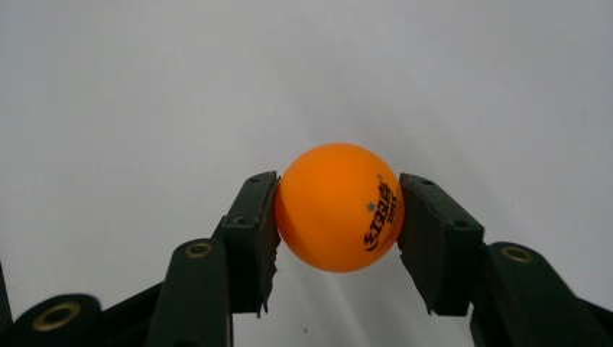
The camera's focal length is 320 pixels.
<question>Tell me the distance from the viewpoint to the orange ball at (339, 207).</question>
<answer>~80 mm</answer>
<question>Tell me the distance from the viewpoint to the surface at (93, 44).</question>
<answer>~213 mm</answer>
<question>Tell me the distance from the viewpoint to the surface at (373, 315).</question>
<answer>~155 mm</answer>
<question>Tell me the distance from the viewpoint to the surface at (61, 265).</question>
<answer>~166 mm</answer>
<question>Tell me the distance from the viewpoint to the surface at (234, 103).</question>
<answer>~198 mm</answer>
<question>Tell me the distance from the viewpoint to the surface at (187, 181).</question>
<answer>~181 mm</answer>
